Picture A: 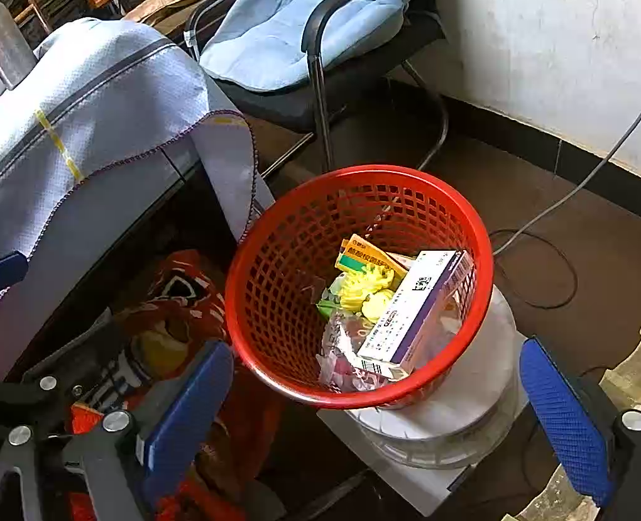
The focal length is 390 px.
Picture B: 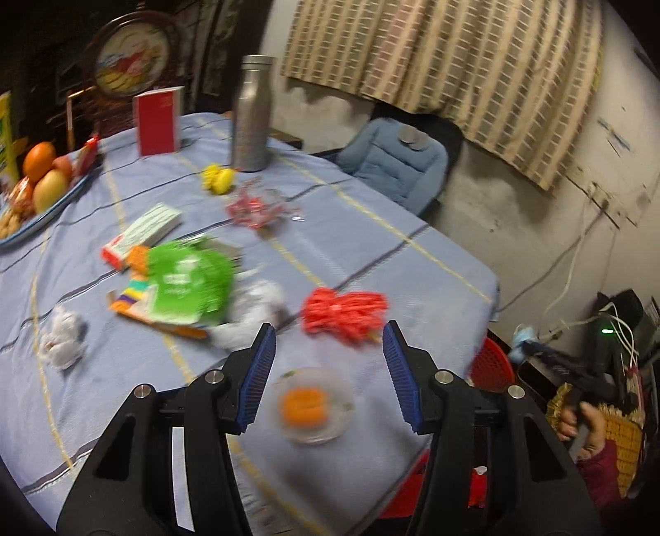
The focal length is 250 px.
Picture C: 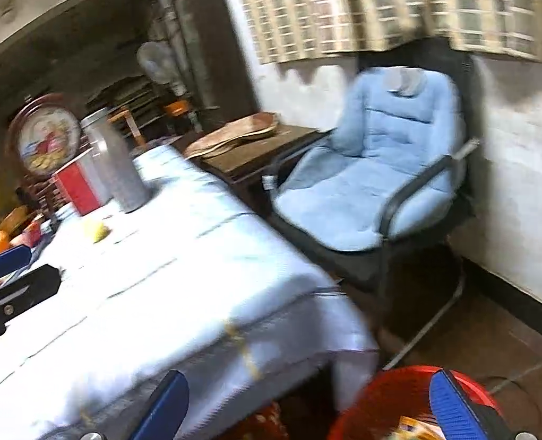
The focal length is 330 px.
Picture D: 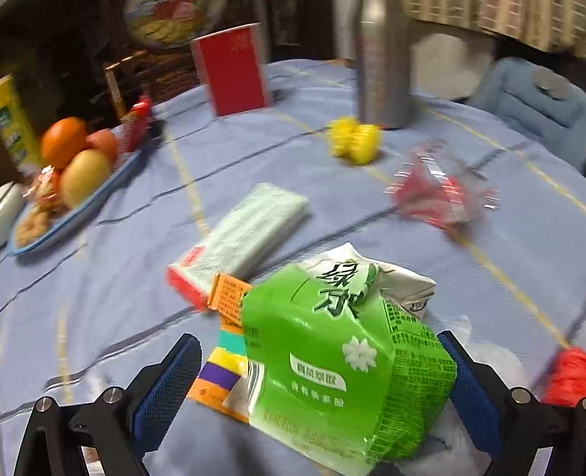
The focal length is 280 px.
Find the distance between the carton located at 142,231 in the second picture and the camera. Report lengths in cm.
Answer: 23.1 cm.
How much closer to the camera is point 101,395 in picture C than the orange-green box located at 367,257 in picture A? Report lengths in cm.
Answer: 9.9 cm.
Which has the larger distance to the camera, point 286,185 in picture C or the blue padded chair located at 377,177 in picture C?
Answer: Point 286,185 in picture C.
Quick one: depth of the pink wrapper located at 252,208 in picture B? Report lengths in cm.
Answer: 27.1 cm.
